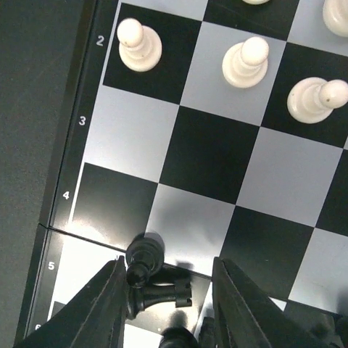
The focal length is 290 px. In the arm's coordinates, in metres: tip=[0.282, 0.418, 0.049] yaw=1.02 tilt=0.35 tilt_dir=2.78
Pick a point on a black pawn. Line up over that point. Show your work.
Black pawn: pixel (143, 255)
Going straight down, the gripper lands at: (172, 250)
Offset right in the picture: about -0.010 m
Offset up in the picture: about 0.001 m
Picture right, in the arm's axes = (cos(yaw), sin(yaw)) = (cos(1.02), sin(1.02)) = (0.523, 0.852)
Picture up, in the arm's axes = (-sin(yaw), cos(yaw)) = (-0.852, 0.523)
Move = offset right * picture right + offset up * picture up = -0.010 * (0.523, 0.852) + 0.001 * (-0.852, 0.523) = (-0.006, -0.008) m
Goal = tip + move = (0.282, 0.418) + (-0.006, -0.008) = (0.276, 0.410) m
Distance to move = sqrt((-0.006)^2 + (-0.008)^2) = 0.010 m
Lined up to begin with (within 0.02 m)? 0.010 < 0.02, so yes
